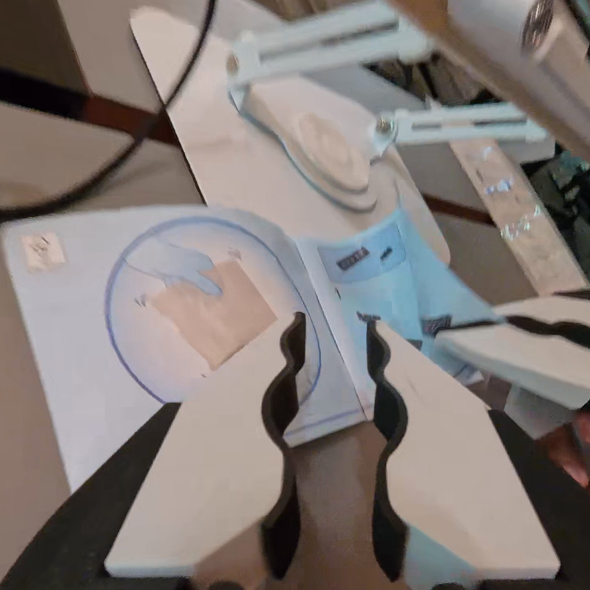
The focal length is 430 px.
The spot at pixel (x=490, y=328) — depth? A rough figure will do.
~17 cm
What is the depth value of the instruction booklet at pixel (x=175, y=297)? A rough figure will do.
~18 cm
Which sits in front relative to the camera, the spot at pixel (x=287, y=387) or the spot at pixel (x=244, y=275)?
the spot at pixel (x=287, y=387)
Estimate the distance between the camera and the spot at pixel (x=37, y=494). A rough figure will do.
~12 cm
